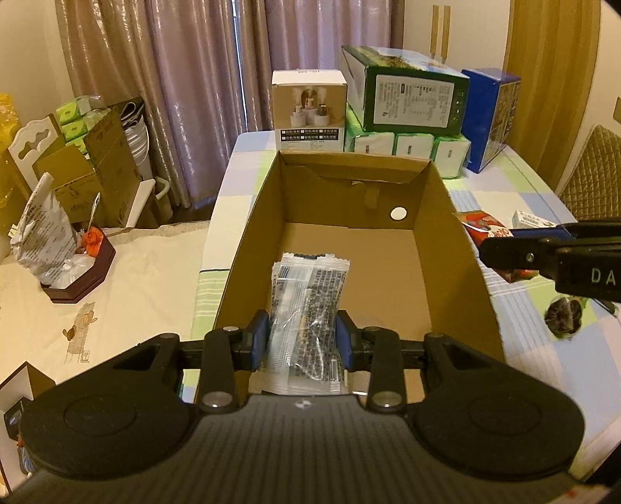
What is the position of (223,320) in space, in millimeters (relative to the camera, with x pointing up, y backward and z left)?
(-56, -207, 60)

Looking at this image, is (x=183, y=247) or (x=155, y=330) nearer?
(x=155, y=330)

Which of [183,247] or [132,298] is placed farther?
[183,247]

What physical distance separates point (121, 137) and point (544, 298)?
1479 millimetres

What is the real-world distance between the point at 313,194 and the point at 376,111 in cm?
20.2

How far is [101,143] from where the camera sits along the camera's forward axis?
0.826 metres

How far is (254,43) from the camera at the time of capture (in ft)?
3.756

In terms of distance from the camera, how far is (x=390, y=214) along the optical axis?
430 mm

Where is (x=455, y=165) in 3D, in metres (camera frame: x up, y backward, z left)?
(0.167, -0.532, -0.320)

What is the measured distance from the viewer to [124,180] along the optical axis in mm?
1035

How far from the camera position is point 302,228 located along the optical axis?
17.88 inches

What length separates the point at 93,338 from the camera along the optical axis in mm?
595

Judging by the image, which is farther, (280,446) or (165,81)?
(165,81)

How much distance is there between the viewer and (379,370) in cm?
7.4

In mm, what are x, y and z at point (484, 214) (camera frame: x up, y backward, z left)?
(22, -174, -128)

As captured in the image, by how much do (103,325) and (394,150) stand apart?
2.708ft

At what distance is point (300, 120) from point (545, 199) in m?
0.605

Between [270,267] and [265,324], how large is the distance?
9.26 inches

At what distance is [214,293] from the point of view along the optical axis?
375 mm

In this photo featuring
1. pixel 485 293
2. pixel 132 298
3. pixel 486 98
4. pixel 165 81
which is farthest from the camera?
pixel 165 81

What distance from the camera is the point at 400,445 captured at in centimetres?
4.5

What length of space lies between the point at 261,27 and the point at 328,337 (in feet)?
4.763

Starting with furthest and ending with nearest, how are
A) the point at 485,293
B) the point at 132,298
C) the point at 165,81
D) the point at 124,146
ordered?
1. the point at 165,81
2. the point at 124,146
3. the point at 132,298
4. the point at 485,293
